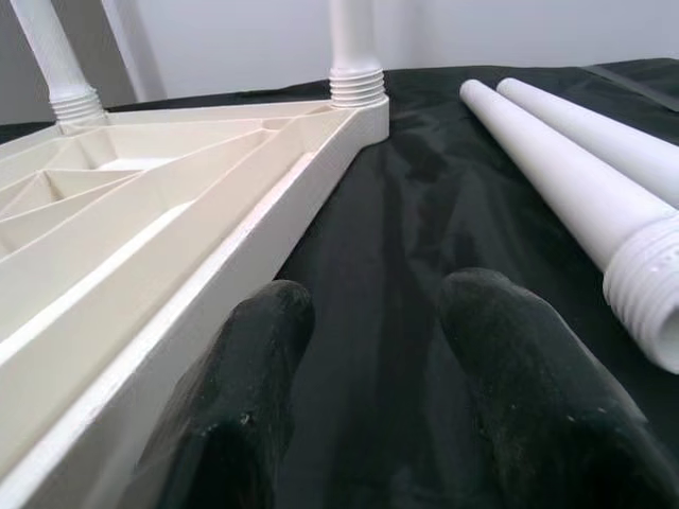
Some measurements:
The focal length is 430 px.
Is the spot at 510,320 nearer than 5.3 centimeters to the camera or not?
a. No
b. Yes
a
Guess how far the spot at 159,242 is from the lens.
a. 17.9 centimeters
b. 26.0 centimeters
a
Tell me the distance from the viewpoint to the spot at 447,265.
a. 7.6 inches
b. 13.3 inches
a
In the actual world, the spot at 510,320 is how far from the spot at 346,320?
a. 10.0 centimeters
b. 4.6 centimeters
a
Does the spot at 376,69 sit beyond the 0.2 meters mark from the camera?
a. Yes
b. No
a
